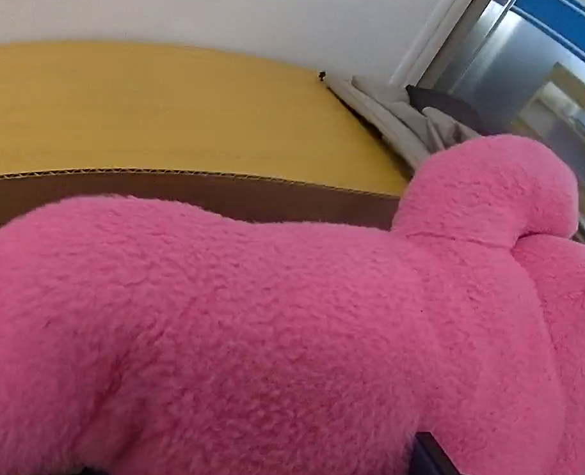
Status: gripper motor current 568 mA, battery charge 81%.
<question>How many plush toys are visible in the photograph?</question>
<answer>There is one plush toy visible.</answer>
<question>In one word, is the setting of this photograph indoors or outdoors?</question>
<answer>Indoors</answer>
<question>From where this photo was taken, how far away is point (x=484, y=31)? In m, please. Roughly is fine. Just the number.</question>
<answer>0.69</answer>
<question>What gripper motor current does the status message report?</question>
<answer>568 mA</answer>
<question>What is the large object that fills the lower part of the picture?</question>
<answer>A pink plush toy</answer>
